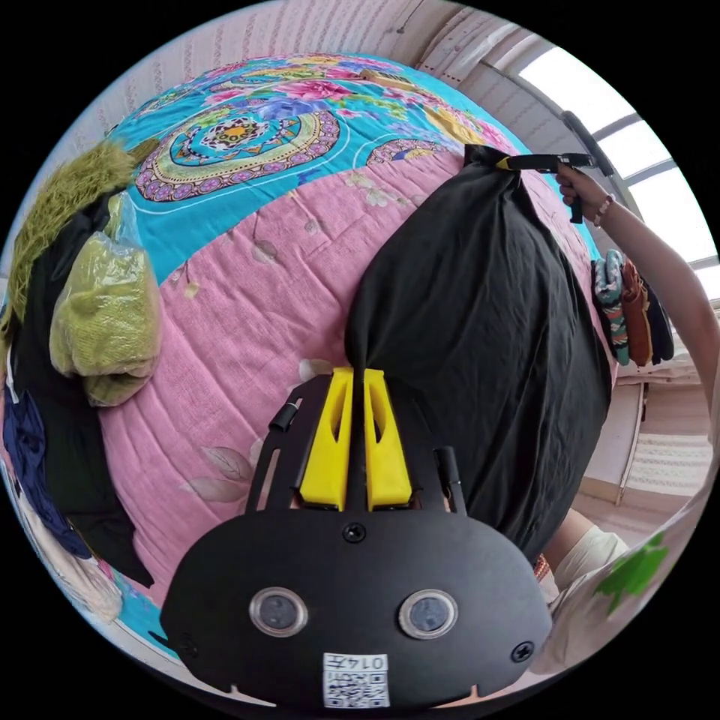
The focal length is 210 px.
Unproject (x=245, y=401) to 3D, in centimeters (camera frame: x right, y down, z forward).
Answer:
(-10.9, 3.2, 17.4)

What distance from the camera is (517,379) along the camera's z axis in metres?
0.26

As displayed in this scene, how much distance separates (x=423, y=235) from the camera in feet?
0.74

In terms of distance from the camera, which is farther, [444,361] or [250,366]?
[444,361]

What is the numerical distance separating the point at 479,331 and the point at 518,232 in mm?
264

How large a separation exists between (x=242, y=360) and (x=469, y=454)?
28.4 cm

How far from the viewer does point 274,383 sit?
0.595 ft

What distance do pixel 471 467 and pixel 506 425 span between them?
3.11 inches

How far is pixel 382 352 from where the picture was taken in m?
0.22

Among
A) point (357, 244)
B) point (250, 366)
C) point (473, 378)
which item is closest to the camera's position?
point (250, 366)

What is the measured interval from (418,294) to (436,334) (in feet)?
0.16

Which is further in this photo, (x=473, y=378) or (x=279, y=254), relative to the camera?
(x=473, y=378)

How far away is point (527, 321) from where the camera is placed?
27.4 cm

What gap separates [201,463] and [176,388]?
78 millimetres

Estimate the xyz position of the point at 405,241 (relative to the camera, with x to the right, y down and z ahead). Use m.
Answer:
(0.048, -0.147, 0.219)

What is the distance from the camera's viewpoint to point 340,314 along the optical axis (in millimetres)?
201

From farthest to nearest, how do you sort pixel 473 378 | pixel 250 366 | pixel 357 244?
1. pixel 473 378
2. pixel 357 244
3. pixel 250 366

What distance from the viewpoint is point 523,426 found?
0.26m

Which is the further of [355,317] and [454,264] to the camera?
[454,264]

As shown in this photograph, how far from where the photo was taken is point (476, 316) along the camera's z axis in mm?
243

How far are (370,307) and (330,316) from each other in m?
0.04

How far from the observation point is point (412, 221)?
0.23m

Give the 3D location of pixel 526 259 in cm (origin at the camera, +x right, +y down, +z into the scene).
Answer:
(29.7, -19.8, 28.9)
